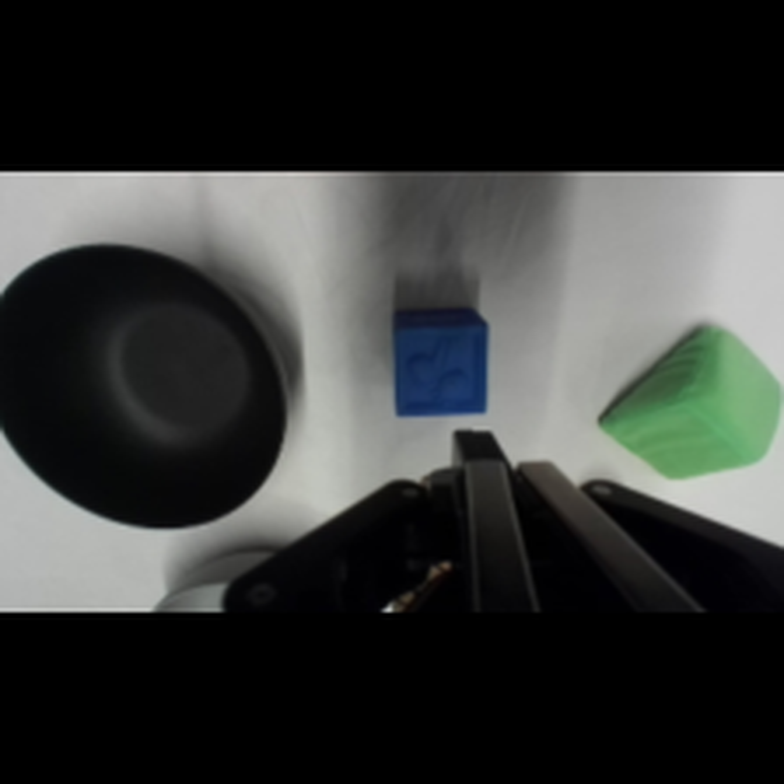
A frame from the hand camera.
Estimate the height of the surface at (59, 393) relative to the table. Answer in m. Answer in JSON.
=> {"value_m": 0.028}
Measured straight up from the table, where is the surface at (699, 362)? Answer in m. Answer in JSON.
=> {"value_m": 0.030}
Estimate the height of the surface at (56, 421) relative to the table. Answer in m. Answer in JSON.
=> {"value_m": 0.036}
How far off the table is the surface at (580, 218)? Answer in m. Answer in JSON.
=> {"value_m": 0.000}
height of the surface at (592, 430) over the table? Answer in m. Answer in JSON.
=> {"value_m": 0.000}
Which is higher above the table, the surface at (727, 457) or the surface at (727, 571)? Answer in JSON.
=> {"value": "surface at (727, 571)"}
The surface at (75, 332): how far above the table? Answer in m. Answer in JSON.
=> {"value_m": 0.016}
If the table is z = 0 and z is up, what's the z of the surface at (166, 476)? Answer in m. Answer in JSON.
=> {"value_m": 0.026}
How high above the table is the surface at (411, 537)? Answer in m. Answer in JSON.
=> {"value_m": 0.202}
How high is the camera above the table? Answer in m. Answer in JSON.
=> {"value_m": 0.295}
